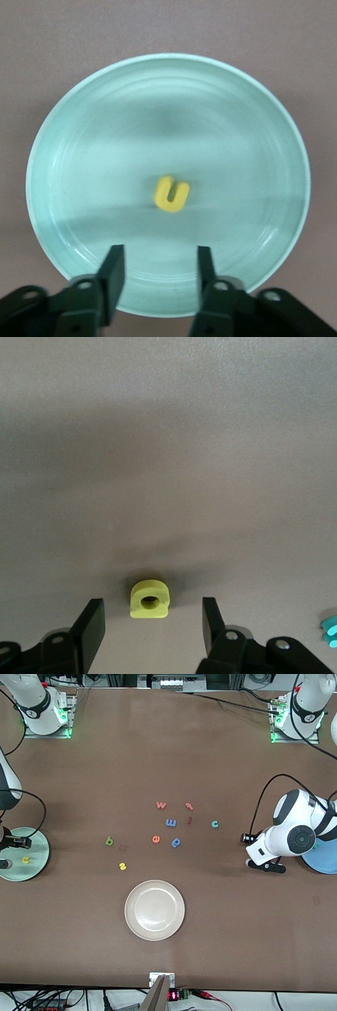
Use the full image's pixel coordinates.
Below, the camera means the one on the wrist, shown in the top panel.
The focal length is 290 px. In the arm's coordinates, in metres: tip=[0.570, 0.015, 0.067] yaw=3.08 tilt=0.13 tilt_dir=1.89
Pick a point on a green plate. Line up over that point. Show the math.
Green plate: pixel (238, 127)
Where the gripper would land: (162, 213)
Gap right in the picture ≈ 0.058 m
Gap up in the picture ≈ 0.068 m
Picture right, in the arm's axes = (cos(yaw), sin(yaw)) = (cos(3.08), sin(3.08)) = (-0.998, 0.062)
Picture up, in the arm's axes = (-sin(yaw), cos(yaw)) = (-0.062, -0.998)
Move = gap right × picture right + gap up × picture up = 0.058 × (-0.998, 0.062) + 0.068 × (-0.062, -0.998) = (-0.062, -0.064) m
Target = tip + move = (0.570, 0.015) + (-0.062, -0.064) = (0.508, -0.049) m
Distance to move = √((-0.062)² + (-0.064)²) = 0.089 m
Lined up to begin with (within 0.02 m)? 0.089 ≥ 0.02, so no
